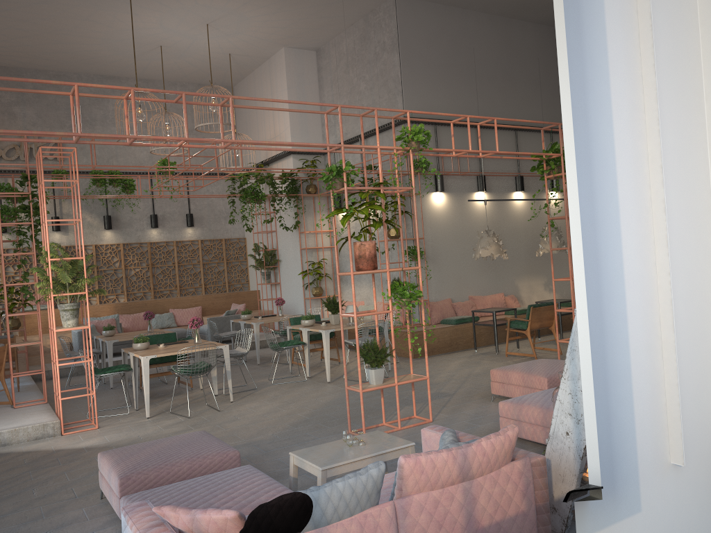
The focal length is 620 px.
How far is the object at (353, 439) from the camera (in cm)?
482.1
